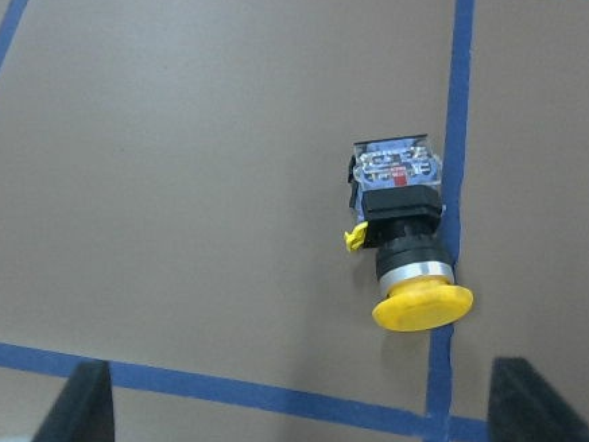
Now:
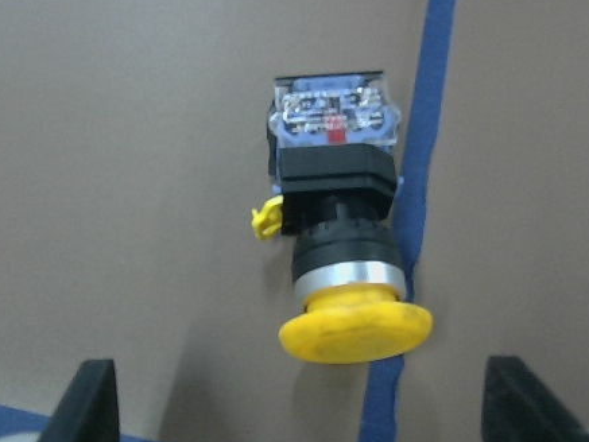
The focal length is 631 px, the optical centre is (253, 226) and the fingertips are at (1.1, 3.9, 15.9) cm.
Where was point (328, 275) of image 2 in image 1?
[403, 272]
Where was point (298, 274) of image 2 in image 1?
[382, 272]
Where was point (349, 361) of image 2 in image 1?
[418, 329]
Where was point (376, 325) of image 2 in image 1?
[439, 300]
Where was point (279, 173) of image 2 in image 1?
[362, 207]
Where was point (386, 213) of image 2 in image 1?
[435, 229]
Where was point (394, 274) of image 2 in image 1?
[445, 268]
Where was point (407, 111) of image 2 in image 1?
[442, 155]
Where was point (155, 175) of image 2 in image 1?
[269, 211]
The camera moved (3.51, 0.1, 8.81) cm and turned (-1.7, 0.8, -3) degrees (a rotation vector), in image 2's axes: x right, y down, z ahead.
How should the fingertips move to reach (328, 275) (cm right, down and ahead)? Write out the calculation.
Same point in image 1: (403, 272)
Lens distortion: small
With the camera's turn undone = (403, 272) rotated by (1.7, -0.8, 3) degrees = (391, 261)
Parallax in x = 391 - 328 = 63 px
Pixels from centre = 391 - 253 = 138 px
Depth = (focal length × move right - pixels from centre × move ahead) / parallax = (631 × 3.51 - 138 × 8.81) / 63 = (2214.81 - 1215.78) / 63 = 999.03 / 63 = 15.9 cm
Right of the camera = (x - centre x) × depth / focal length = (328 - 253) × 15.9 / 631 = 1.9 cm
Down from the camera = (y - centre y) × depth / focal length = (275 - 226) × 15.9 / 631 = 1.2 cm
From the fingertips = (right, down, depth) - fingertips = (1.9, 1.2, 15.9) - (1.1, 3.9, 15.9) = (0.8, -2.7, 0.0) cm
Between the fingers? no
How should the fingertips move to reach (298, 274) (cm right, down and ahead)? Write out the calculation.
Same point in image 1: (382, 272)
Lens distortion: small
With the camera's turn undone = (382, 272) rotated by (1.7, -0.8, 3) degrees = (371, 260)
Parallax in x = 371 - 298 = 73 px
Pixels from centre = 371 - 253 = 118 px
Depth = (focal length × move right - pixels from centre × move ahead) / parallax = (631 × 3.51 - 118 × 8.81) / 73 = (2214.81 - 1039.58) / 73 = 1175.23 / 73 = 16.1 cm
Right of the camera = (x - centre x) × depth / focal length = (298 - 253) × 16.1 / 631 = 1.1 cm
Down from the camera = (y - centre y) × depth / focal length = (274 - 226) × 16.1 / 631 = 1.2 cm
From the fingertips = (right, down, depth) - fingertips = (1.1, 1.2, 16.1) - (1.1, 3.9, 15.9) = (0.0, -2.7, 0.2) cm
Between the fingers? no
